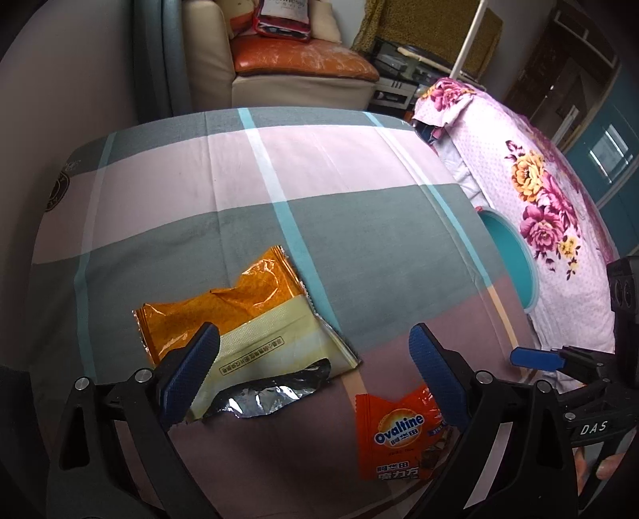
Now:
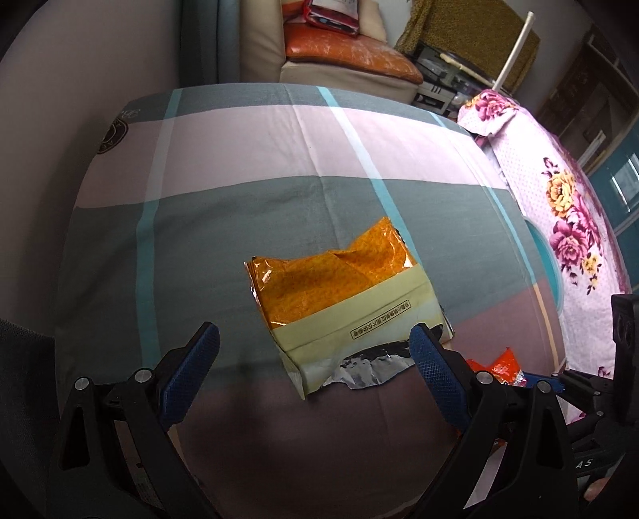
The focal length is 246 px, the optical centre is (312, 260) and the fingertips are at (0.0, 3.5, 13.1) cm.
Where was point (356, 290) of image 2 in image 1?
[232, 327]
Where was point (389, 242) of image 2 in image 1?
[272, 275]
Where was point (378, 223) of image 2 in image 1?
[263, 256]
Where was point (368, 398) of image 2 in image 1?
[261, 426]
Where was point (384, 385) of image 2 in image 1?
[274, 415]
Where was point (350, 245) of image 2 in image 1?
[237, 281]
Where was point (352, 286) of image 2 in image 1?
[230, 323]
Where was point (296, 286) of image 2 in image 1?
[178, 327]
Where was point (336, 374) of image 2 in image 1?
[220, 404]
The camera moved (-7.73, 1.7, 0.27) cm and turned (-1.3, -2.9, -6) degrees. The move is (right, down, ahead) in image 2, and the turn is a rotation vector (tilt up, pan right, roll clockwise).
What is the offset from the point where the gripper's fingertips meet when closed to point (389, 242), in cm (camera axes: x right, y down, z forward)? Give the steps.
Same point in image 1: (272, 275)
Lens distortion: small
Without the rotation = (272, 275) rotated by (1.3, 2.9, 6) degrees = (284, 266)
Parallax in x = 284 - 389 = -105 px
Pixels from centre = 284 - 312 = -28 px
Depth = (focal length * move right - pixels from centre * move ahead) / parallax = (246 * (-7.73) - (-28) * 0.27) / (-105) = (-1901.58 - (-7.56)) / (-105) = -1894.02 / (-105) = 18.0 cm
Right of the camera ≈ 5.8 cm
Down from the camera ≈ -1.3 cm
From the fingertips = (right, down, depth) - fingertips = (5.8, -1.3, 18.0) - (0.0, 3.5, 13.1) = (5.8, -4.8, 4.9) cm
Would the fingertips close on that exact spot? no
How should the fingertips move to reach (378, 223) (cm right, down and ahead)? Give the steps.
Same point in image 1: (263, 256)
Lens distortion: small
Without the rotation = (263, 256) rotated by (1.3, 2.9, 6) degrees = (277, 246)
Parallax in x = 277 - 378 = -101 px
Pixels from centre = 277 - 312 = -35 px
Depth = (focal length * move right - pixels from centre * move ahead) / parallax = (246 * (-7.73) - (-35) * 0.27) / (-101) = (-1901.58 - (-9.45)) / (-101) = -1892.13 / (-101) = 18.7 cm
Right of the camera = (x - centre x) * depth / focal length = (378 - 312) * 18.7 / 246 = 5.0 cm
Down from the camera = (y - centre y) * depth / focal length = (223 - 260) * 18.7 / 246 = -2.8 cm
From the fingertips = (right, down, depth) - fingertips = (5.0, -2.8, 18.7) - (0.0, 3.5, 13.1) = (5.0, -6.3, 5.6) cm
Would the fingertips close on that exact spot? no
